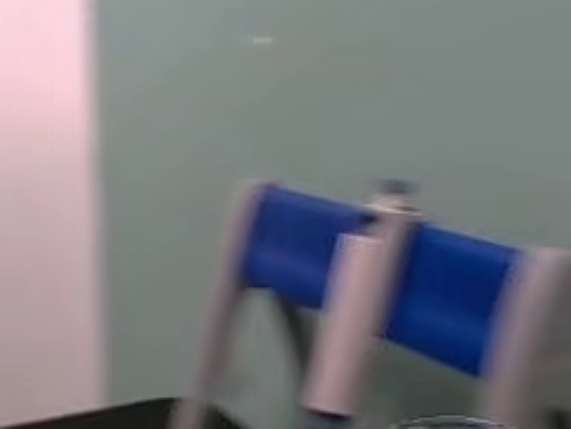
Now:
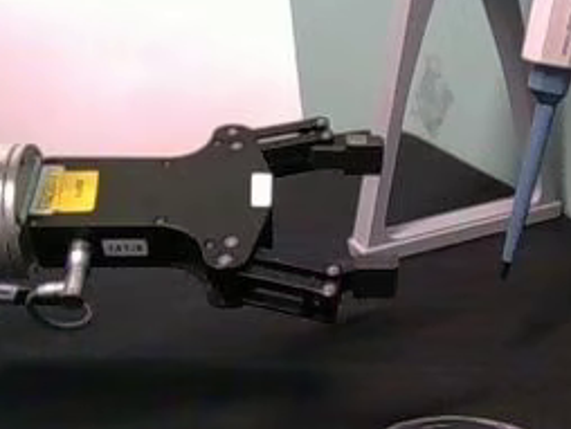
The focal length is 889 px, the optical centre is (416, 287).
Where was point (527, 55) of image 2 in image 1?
[314, 404]
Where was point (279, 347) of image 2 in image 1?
out of view
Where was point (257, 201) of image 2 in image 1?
out of view
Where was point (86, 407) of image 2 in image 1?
out of view
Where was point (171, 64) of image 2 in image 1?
out of view
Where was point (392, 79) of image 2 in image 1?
[198, 389]
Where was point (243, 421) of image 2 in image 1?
out of view
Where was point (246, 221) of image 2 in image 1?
out of view
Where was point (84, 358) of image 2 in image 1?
out of view
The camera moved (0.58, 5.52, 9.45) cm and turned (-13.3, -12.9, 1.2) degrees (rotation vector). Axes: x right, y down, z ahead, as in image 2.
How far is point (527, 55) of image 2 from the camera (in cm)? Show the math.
Same point in image 1: (314, 404)
Lens distortion: small
Without the rotation = (314, 404) rotated by (13.3, 12.9, -1.2) degrees = (516, 196)
Parallax in y = 196 - 55 = 141 px
Pixels from centre = 196 - 287 = -91 px
Depth = (focal length · move down - pixels from centre · move ahead) / parallax = (889 · 5.52 - (-91) · 9.45) / 141 = (4907.28 - (-859.95)) / 141 = 5767.23 / 141 = 40.9 cm
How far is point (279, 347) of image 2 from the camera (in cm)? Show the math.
Same point in image 1: out of view, so can't triangulate
Depth ≈ 50.6 cm
